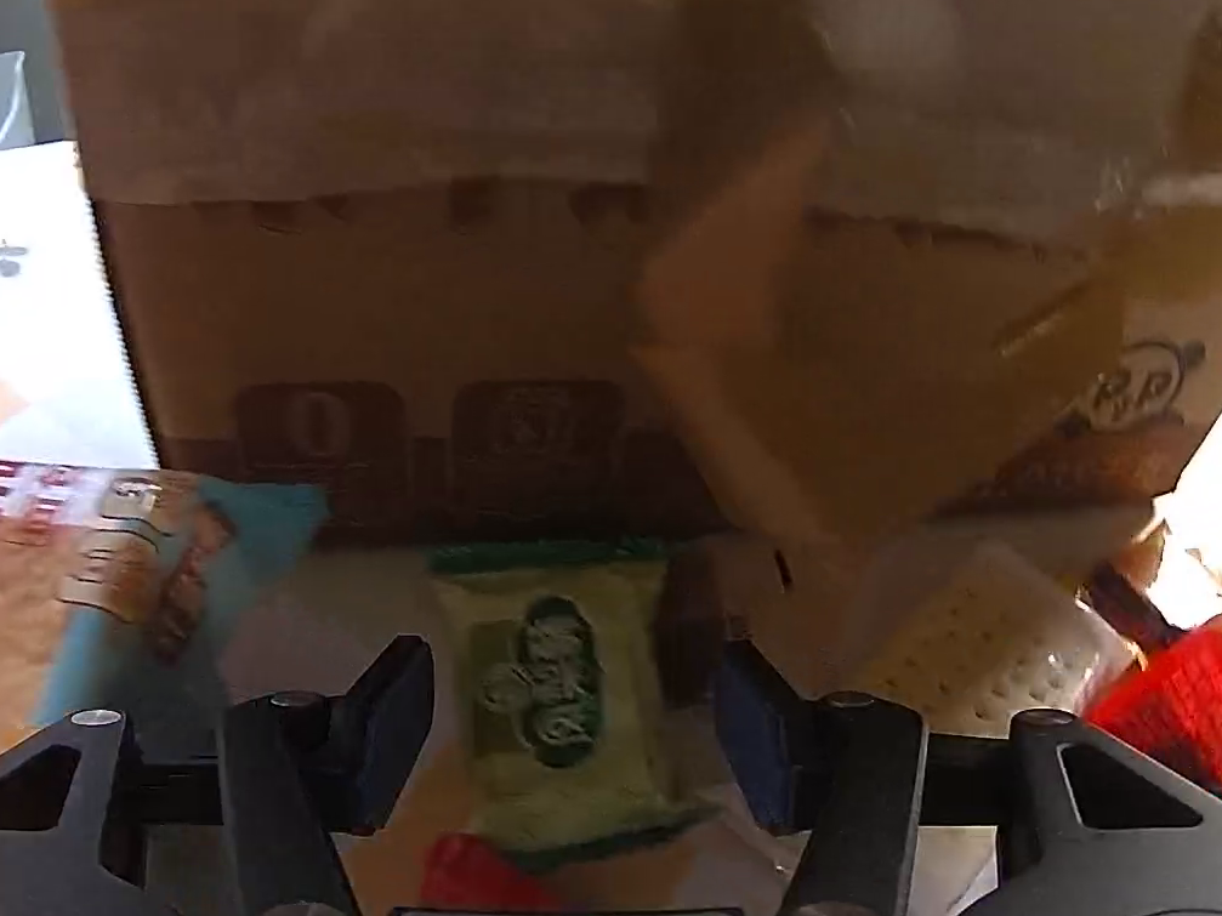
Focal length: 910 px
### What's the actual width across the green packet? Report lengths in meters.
Approx. 0.04 metres.

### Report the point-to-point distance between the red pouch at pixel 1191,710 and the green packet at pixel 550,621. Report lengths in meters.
Approx. 0.14 metres.

